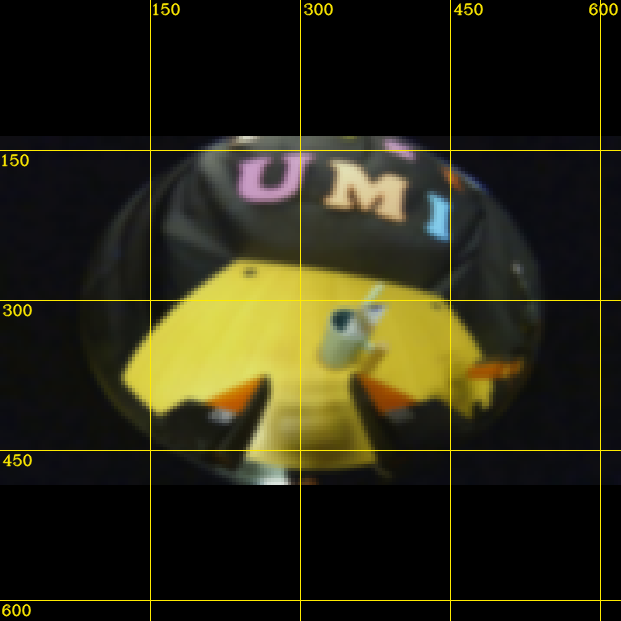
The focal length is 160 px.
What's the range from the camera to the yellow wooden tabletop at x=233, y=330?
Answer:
The yellow wooden tabletop at x=233, y=330 sits about 322mm away.
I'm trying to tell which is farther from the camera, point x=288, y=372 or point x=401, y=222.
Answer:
It would be point x=401, y=222.
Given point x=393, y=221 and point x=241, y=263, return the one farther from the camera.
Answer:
Point x=241, y=263 is further away.
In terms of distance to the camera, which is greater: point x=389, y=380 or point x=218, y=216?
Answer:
It's point x=218, y=216.
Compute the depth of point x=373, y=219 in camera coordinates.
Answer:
Depth: 439mm.
